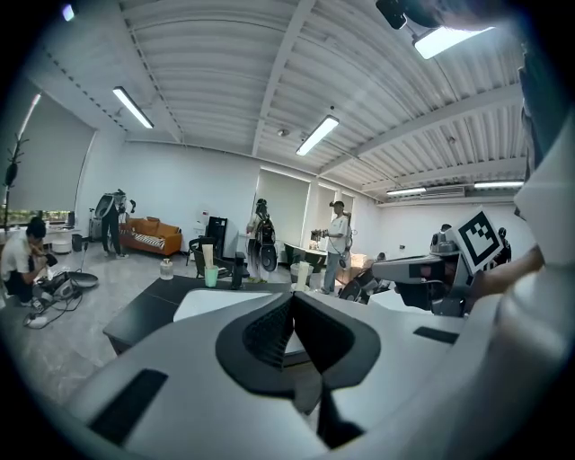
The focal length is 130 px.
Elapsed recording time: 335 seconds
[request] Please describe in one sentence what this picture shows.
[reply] The picture shows a wide-angle view past a gripper with dark fingers into a bright room with white walls, a dark table, an orange-brown sofa and several people in the background.
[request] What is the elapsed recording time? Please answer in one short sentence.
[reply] The elapsed recording time is 335 seconds.
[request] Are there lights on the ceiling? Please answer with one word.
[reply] Yes
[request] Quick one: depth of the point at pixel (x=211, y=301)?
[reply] 0.51 meters or so.
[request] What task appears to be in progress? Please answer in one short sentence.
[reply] A gripper is being held over a table, but the specific task is not clear.
